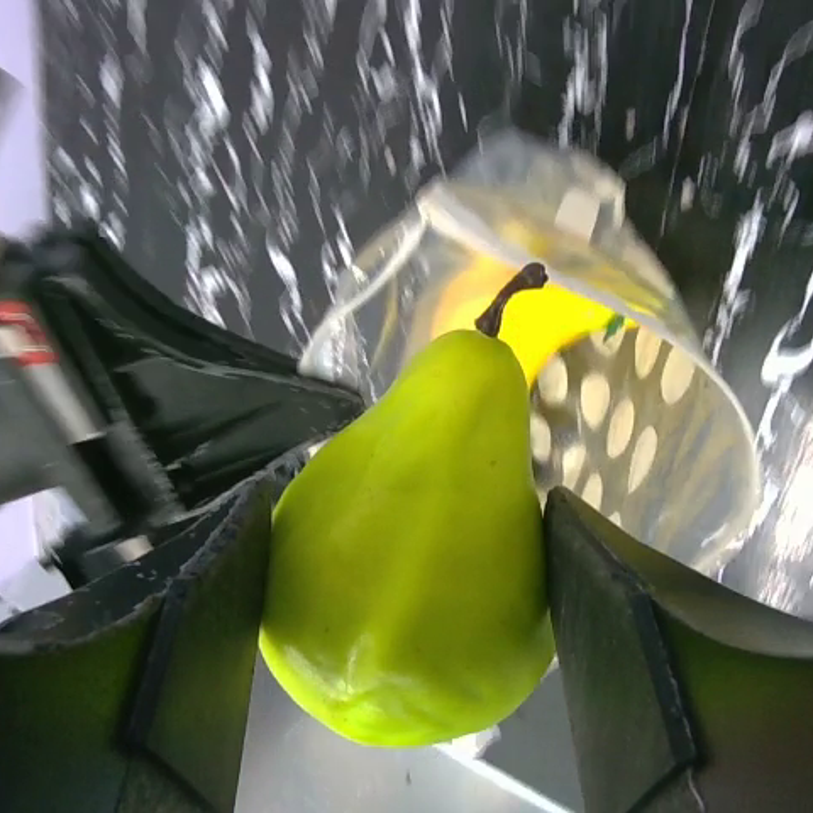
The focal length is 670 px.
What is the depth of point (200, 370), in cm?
21.8
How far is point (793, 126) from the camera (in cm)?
31.3
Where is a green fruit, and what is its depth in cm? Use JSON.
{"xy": [405, 627], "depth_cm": 11.9}
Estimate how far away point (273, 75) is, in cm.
46.9
